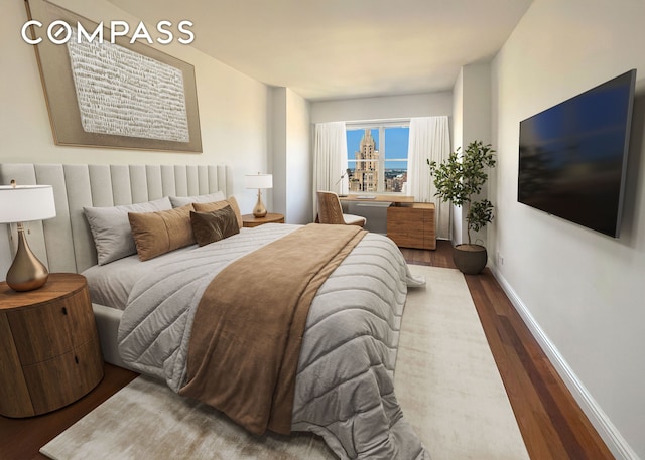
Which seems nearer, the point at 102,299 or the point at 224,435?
the point at 224,435

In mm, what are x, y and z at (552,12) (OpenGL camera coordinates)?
(1521, 1438, -2186)

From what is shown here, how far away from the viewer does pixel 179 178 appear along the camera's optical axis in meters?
3.22

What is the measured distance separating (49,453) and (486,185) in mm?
4452

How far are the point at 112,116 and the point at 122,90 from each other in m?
0.24

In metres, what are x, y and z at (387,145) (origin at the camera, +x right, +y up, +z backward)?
(1.20, 1.56, -6.10)

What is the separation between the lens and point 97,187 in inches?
95.0

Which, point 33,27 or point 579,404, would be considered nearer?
point 579,404

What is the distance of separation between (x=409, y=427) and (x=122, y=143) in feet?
9.20

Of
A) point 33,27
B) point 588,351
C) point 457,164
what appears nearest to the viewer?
point 588,351

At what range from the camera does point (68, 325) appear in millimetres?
1739

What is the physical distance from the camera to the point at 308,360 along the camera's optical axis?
150 centimetres

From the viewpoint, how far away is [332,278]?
6.21 ft

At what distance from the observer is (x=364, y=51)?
3523mm

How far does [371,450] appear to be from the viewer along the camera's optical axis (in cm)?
134

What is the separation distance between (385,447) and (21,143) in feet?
8.63

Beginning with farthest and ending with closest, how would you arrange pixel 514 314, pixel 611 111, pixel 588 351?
pixel 514 314
pixel 588 351
pixel 611 111

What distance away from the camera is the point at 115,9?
2578mm

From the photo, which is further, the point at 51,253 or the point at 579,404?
the point at 51,253

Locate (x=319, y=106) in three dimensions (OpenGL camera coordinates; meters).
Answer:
(-0.05, 2.26, -6.03)

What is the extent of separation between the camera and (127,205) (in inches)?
102

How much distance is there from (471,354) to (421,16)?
2.66m

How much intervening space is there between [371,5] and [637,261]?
2400mm
